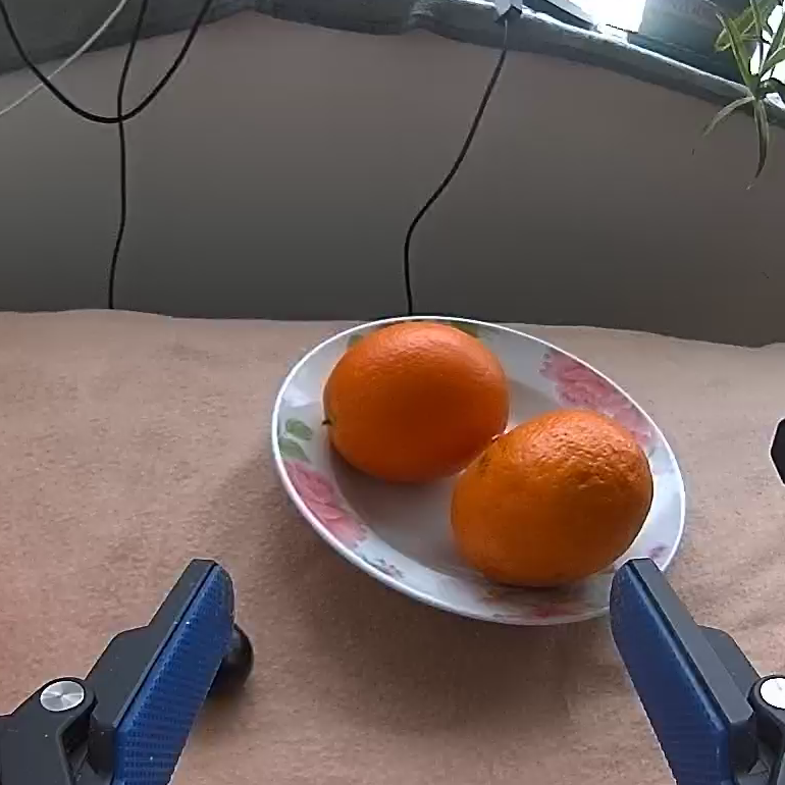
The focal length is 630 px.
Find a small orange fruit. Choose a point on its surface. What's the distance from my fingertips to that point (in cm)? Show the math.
Where the fingertips would meet: at (420, 565), depth ≈ 13.1 cm
Small orange fruit: at (550, 505), depth ≈ 18.9 cm
Ahead = object depth - fingertip depth = 18.9 - 13.1 = 5.8 cm
Right of the fingertips ≈ 4.0 cm
Down from the fingertips ≈ -0.3 cm
Total distance = √(ahead² + right² + down²) = √(5.8² + 4.0² + (-0.3)²) = 7.1 cm
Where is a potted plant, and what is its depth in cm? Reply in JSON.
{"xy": [737, 3], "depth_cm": 41.2}
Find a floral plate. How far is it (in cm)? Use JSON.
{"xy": [391, 532], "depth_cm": 23.5}
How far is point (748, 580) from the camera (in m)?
0.264
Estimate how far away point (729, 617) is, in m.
0.244
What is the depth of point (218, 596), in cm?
10.5
